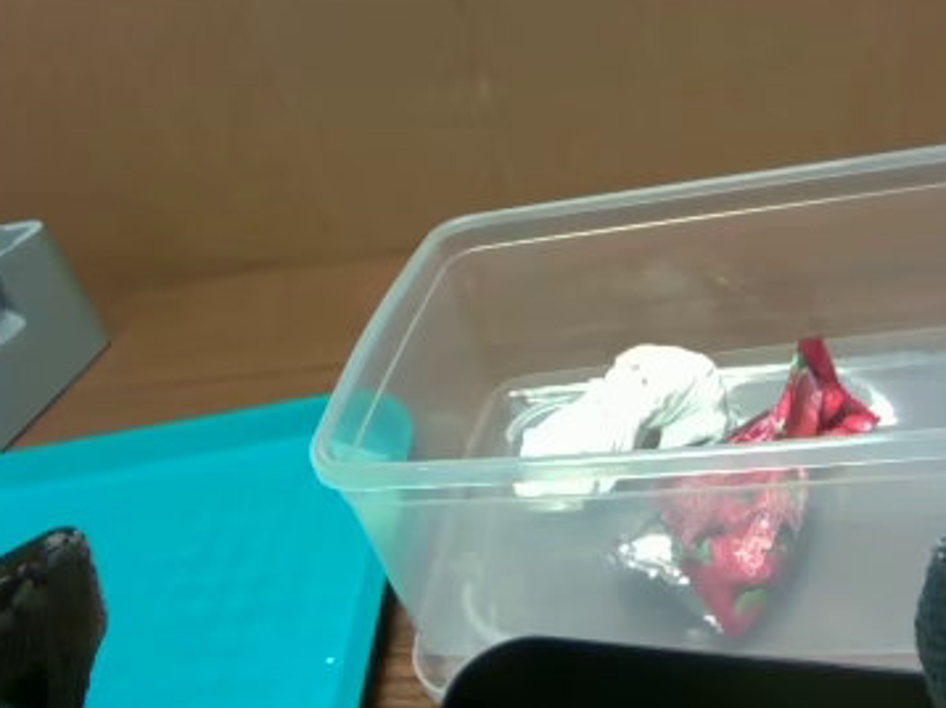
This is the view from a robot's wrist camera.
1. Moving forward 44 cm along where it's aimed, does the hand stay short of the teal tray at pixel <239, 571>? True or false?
false
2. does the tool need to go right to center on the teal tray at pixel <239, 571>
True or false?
false
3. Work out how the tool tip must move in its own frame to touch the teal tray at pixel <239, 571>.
left 12.2 cm; down 21.6 cm; forward 22.1 cm
